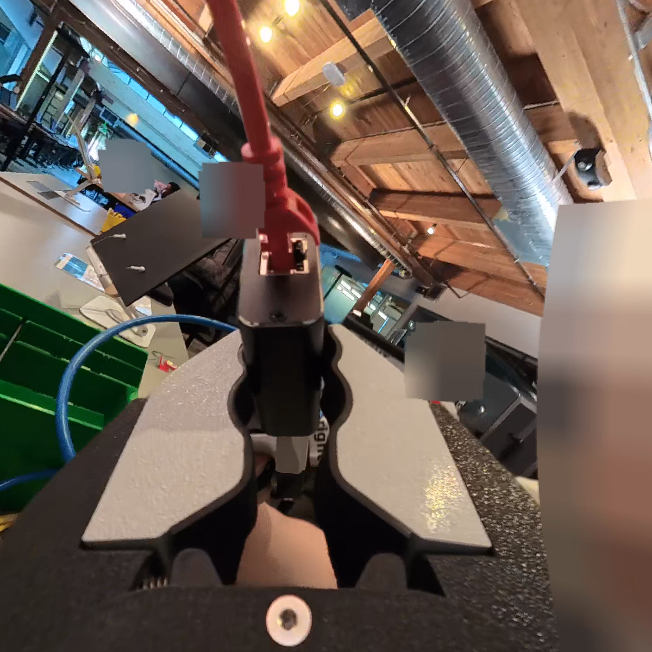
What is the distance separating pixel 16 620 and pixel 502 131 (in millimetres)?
3214

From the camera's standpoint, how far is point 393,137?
4954 mm

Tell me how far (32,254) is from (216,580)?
3.869 ft

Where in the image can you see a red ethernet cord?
(233, 39)

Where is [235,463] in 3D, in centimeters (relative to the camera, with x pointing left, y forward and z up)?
(1.9, 7.2, -2.9)

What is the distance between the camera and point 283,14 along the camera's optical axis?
424.3cm

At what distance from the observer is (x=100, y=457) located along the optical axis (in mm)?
71

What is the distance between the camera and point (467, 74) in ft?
8.135

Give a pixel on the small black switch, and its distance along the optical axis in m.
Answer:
(281, 328), 0.097 m

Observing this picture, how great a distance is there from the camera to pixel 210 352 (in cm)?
10.8

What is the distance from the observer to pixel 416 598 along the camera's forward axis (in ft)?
0.164

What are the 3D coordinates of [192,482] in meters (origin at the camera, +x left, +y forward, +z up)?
(0.026, 0.067, -0.031)

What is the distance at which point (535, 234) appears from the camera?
134.84 inches

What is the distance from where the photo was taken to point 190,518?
2.38 inches
